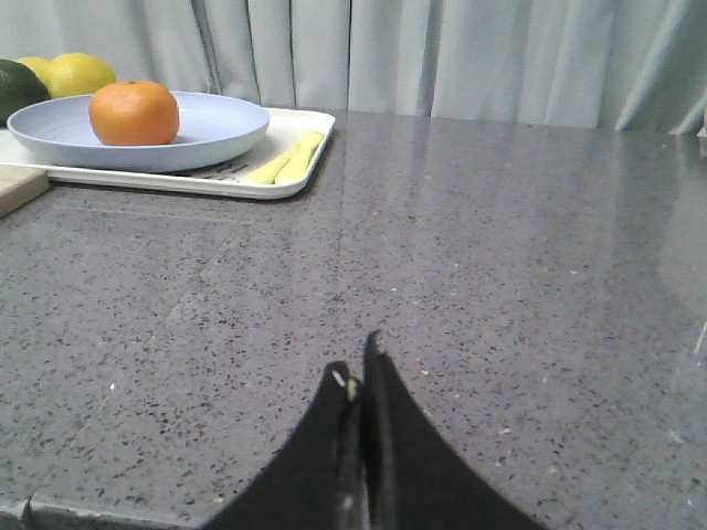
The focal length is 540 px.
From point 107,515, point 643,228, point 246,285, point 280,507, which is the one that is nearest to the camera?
point 280,507

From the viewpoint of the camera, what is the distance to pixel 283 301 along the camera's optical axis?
0.296 metres

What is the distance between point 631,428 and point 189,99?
0.539 m

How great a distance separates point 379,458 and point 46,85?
2.039 ft

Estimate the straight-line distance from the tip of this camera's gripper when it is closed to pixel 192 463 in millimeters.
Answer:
109

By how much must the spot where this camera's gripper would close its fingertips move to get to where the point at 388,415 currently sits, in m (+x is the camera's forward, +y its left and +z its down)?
(-0.029, -0.003, -0.006)

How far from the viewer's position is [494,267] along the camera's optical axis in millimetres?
346

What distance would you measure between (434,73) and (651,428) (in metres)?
0.575

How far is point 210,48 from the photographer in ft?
2.374

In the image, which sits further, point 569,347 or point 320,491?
point 569,347

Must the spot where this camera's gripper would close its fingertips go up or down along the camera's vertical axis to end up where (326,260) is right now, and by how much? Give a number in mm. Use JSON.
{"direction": "up", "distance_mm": 27}

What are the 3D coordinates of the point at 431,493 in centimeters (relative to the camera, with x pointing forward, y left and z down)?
(6.8, -1.0, 3.0)

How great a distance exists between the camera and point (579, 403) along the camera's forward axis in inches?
9.27

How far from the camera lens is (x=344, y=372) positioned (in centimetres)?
10.8

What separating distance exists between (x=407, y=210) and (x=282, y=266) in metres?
0.135

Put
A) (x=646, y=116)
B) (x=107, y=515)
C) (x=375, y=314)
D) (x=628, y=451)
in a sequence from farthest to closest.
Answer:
(x=646, y=116) > (x=375, y=314) > (x=628, y=451) > (x=107, y=515)

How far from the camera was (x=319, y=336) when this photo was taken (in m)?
0.270

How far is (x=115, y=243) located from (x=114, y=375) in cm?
13.5

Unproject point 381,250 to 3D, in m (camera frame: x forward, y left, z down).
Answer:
(0.360, -0.021, -0.001)

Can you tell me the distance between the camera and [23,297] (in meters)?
0.289

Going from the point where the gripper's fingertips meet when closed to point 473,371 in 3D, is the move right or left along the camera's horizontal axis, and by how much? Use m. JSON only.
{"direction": "right", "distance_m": 0.054}

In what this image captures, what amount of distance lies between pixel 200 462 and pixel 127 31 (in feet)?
2.251

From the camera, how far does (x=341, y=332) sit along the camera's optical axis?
0.895 feet

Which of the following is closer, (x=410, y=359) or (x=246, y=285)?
(x=410, y=359)

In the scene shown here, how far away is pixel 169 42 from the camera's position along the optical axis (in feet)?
2.383

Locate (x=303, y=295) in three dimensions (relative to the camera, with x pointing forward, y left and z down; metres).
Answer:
(0.303, 0.026, 0.024)

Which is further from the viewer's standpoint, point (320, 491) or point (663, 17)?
point (663, 17)
